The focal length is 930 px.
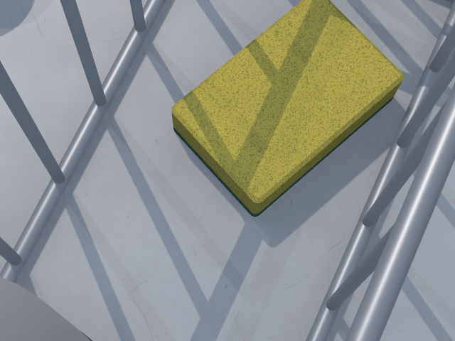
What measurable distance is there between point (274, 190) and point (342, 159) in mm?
55

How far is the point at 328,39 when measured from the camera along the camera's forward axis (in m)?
0.482

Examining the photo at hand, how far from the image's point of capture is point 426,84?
1.637 feet

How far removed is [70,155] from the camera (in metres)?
0.485

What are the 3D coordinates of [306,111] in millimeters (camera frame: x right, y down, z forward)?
(40, -30, 471)

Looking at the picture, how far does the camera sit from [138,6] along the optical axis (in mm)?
476

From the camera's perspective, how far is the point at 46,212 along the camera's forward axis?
477 millimetres

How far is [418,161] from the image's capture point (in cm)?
36.4

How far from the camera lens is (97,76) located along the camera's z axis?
456mm

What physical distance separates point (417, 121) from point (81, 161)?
17.6 cm

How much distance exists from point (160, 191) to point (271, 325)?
0.297ft

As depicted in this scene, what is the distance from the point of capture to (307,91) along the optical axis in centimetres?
47.4

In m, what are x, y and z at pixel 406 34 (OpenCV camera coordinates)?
(0.099, -0.076, 0.518)

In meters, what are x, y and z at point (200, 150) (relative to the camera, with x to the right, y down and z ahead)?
(-0.014, -0.010, 0.478)

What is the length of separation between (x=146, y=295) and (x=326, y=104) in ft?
0.438

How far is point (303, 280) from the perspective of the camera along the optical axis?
480mm

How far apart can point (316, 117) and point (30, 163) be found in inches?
6.00

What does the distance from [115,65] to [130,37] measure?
18 mm

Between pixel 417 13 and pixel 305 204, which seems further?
pixel 417 13

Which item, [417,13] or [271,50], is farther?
[417,13]

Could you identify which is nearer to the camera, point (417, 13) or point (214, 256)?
point (214, 256)
